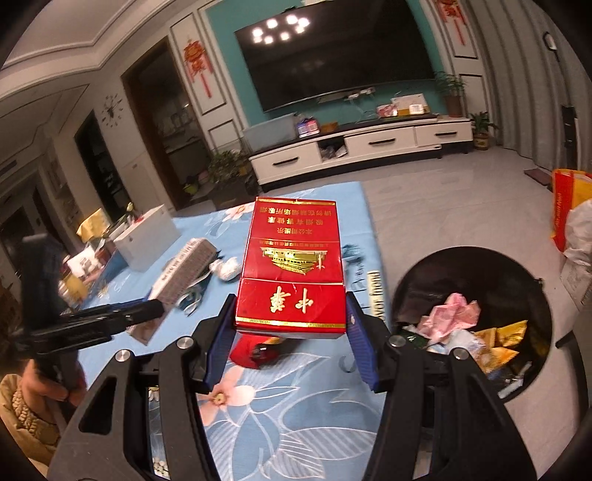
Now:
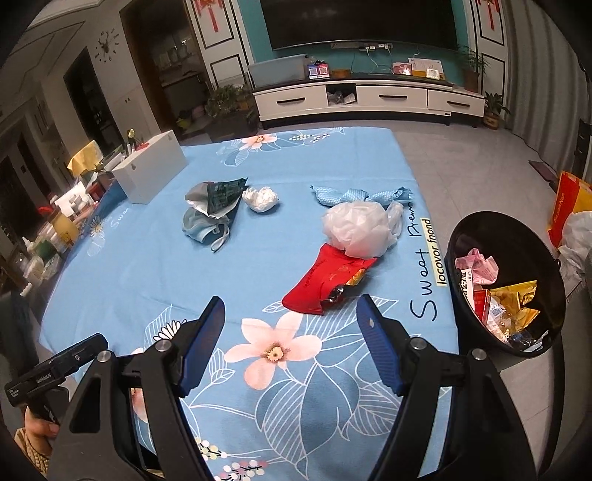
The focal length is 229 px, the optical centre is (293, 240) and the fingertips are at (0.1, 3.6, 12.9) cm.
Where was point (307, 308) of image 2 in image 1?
[246, 362]
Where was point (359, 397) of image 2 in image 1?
[281, 442]
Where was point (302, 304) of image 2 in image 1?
[242, 359]
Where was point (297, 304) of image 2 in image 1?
[239, 359]
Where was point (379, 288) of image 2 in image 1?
[312, 345]
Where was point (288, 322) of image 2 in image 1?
[232, 373]
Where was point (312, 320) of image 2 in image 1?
[250, 373]
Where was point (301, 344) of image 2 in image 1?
[239, 392]
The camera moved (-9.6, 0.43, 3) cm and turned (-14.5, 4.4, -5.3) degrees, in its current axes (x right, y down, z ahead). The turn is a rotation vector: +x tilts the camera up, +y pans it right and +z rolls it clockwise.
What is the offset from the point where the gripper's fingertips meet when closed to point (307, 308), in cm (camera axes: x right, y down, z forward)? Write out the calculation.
In image 1: (246, 362)
Lens distortion: too large to triangulate
Depth by eye ≈ 21.7 cm
Right of the camera ≈ 1.4 cm
Down from the camera ≈ 6.6 cm
From the fingertips = (right, down, depth) - fingertips = (1.4, 6.6, 21.7) - (0.1, 3.6, 12.9) = (1.3, 3.0, 8.8) cm
Between the fingers? no
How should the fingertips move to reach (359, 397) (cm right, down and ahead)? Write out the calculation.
In image 1: (281, 442)
Lens distortion: too large to triangulate
Depth by eye ≈ 15.7 cm
Right of the camera ≈ 5.8 cm
Down from the camera ≈ 13.5 cm
From the fingertips = (right, down, depth) - fingertips = (5.8, 13.5, 15.7) - (0.1, 3.6, 12.9) = (5.7, 9.9, 2.8) cm
Between the fingers? no
